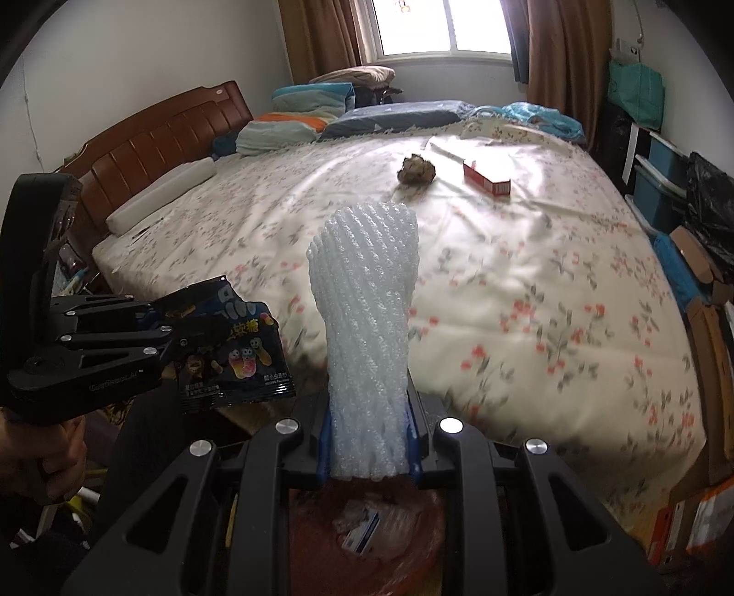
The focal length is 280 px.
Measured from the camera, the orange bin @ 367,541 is 475 mm away.
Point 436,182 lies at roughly 544 mm from the camera.
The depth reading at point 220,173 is 1121 mm.
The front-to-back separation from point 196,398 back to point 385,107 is 956 mm.
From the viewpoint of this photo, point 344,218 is 136 mm away.
